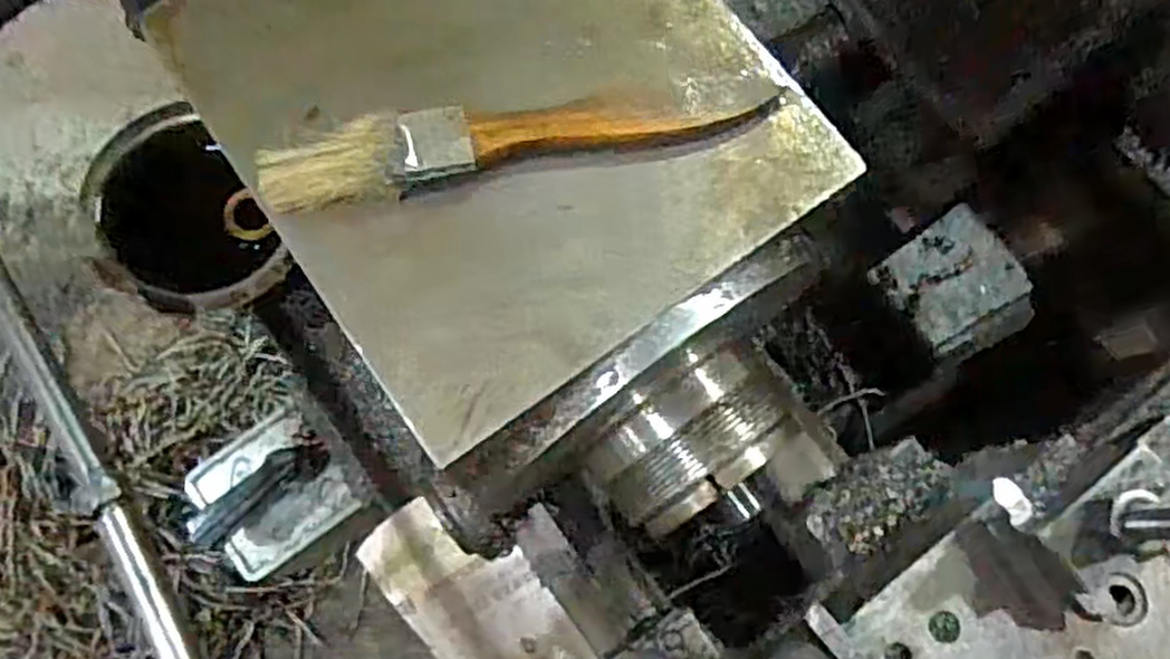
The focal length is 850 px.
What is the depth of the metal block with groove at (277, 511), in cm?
56.2
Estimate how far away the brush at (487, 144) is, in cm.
24.5
